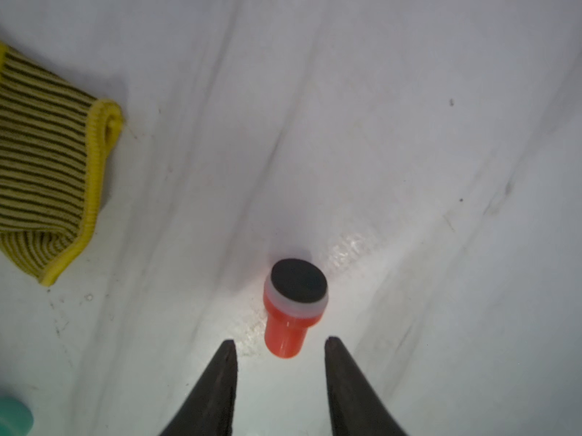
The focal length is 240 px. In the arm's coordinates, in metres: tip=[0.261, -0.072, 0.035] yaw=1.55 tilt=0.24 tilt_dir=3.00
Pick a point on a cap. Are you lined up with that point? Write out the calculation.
Cap: at (297, 282)
Where the gripper would land: (280, 339)
Gap right in the picture ≈ 0.007 m
Gap up in the picture ≈ 0.022 m
Picture right, in the arm's axes = (cos(yaw), sin(yaw)) = (cos(1.55), sin(1.55)) = (0.021, 1.000)
Picture up, in the arm's axes = (-sin(yaw), cos(yaw)) = (-1.000, 0.021)
Move = gap right · picture right + gap up · picture up = 0.007 · (0.021, 1.000) + 0.022 · (-1.000, 0.021) = (-0.022, 0.007) m
Target = tip + move = (0.261, -0.072) + (-0.022, 0.007) = (0.239, -0.065) m
Distance to move = √((-0.022)² + 0.007²) = 0.023 m
Lined up (within 0.02 m)? 0.023 ≥ 0.02, so no
